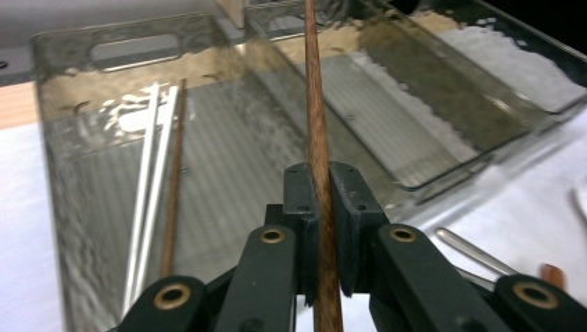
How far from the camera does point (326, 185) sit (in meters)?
0.100

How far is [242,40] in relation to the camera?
0.346 meters

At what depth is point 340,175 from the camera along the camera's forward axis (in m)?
0.097

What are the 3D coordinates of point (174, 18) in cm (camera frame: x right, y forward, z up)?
(-11.6, 29.3, 14.4)

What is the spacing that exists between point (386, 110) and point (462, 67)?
8.9 centimetres

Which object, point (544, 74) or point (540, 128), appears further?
point (544, 74)

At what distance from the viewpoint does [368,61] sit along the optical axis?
15.64 inches

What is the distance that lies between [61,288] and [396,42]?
14.41 inches

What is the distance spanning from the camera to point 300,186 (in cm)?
9.3

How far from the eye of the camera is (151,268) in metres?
0.214

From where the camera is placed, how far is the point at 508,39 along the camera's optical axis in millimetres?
404

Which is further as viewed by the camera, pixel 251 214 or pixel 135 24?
pixel 135 24

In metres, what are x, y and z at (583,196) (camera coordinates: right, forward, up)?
(0.289, 0.297, -0.031)

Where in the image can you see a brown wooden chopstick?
[318, 139]

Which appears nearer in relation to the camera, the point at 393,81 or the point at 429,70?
the point at 429,70

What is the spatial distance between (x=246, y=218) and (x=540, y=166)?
333mm

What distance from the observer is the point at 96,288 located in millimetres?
173

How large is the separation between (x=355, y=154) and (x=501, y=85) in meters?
0.183
